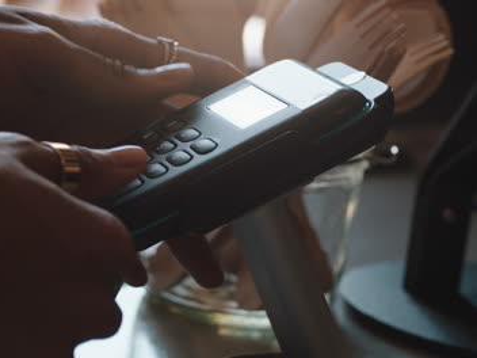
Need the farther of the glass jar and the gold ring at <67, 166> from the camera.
The glass jar
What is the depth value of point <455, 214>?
72.8 centimetres
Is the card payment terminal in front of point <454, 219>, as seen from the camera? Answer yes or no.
Yes
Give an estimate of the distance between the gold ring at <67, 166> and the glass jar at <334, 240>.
30.8 centimetres
